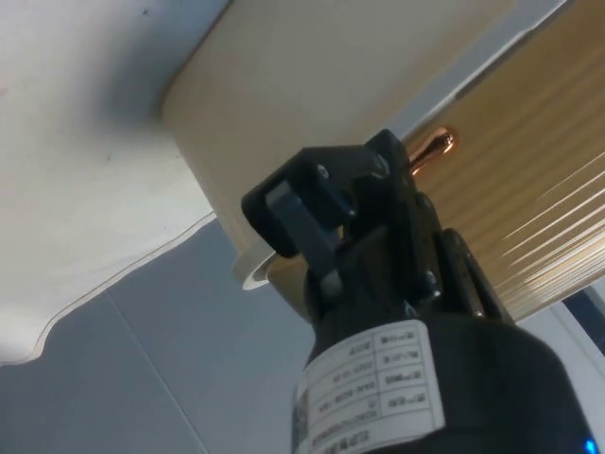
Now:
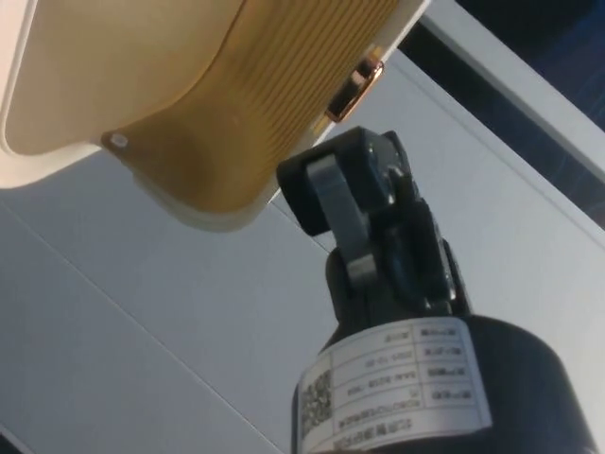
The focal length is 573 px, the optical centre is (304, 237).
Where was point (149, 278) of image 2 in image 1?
[200, 361]
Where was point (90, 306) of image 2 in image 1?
[135, 375]
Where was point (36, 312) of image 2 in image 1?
[82, 367]
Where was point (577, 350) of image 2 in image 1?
out of view
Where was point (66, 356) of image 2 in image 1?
[97, 419]
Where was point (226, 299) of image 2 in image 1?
[269, 401]
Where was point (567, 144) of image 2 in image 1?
out of view
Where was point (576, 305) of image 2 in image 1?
out of view
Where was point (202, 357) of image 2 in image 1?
out of view
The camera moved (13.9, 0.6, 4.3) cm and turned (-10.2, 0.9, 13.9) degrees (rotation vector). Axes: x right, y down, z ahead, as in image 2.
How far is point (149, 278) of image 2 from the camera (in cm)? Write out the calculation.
Same point in image 1: (200, 361)
Lens distortion: small
Without the rotation = (200, 361) rotated by (10.2, -0.9, -13.9) degrees = (213, 280)
Parallax in x = 213 - 149 = 64 px
Pixels from centre = 213 - 304 = -91 px
Depth = (focal length * move right - pixels from centre * move ahead) / parallax = (573 * 13.9 - (-91) * 4.3) / 64 = (7964.7 - (-391.3)) / 64 = 8356 / 64 = 130.6 cm
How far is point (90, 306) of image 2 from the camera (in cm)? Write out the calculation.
Same point in image 1: (135, 375)
Lens distortion: small
Without the rotation = (135, 375) rotated by (10.2, -0.9, -13.9) degrees = (156, 308)
Parallax in x = 156 - 90 = 66 px
Pixels from centre = 156 - 304 = -148 px
Depth = (focal length * move right - pixels from centre * move ahead) / parallax = (573 * 13.9 - (-148) * 4.3) / 66 = (7964.7 - (-636.4)) / 66 = 8601.1 / 66 = 130.3 cm
